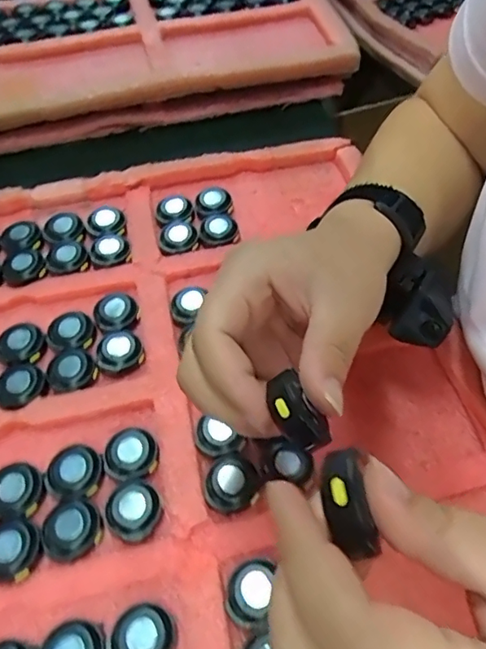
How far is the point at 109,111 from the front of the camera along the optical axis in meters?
0.491

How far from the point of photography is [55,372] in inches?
13.34

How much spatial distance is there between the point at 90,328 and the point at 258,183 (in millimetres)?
190

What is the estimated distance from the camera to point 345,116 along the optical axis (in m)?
0.680

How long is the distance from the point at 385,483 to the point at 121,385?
0.211 m

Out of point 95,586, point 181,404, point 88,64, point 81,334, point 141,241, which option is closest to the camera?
point 95,586

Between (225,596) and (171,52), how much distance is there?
48.0 centimetres

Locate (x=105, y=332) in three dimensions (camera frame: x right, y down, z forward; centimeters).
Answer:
(-9.1, 0.5, 35.7)

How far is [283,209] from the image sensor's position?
426 millimetres

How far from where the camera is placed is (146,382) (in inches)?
12.94

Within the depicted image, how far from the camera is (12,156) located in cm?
50.7

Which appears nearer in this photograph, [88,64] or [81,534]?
[81,534]

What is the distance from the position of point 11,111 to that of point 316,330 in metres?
0.400

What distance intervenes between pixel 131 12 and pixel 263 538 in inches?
22.04

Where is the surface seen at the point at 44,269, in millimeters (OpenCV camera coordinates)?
(-143, -40, 390)

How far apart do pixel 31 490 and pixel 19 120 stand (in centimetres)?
34.3

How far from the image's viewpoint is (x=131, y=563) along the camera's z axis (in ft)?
0.904

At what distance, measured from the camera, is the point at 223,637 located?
250 millimetres

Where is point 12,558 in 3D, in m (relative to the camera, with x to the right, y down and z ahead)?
(-0.114, 0.116, 0.272)

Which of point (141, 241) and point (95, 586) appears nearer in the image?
point (95, 586)

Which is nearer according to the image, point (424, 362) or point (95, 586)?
point (95, 586)

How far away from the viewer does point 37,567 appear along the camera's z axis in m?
0.276

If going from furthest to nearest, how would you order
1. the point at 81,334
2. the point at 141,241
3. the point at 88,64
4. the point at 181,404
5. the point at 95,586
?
the point at 88,64 → the point at 141,241 → the point at 81,334 → the point at 181,404 → the point at 95,586
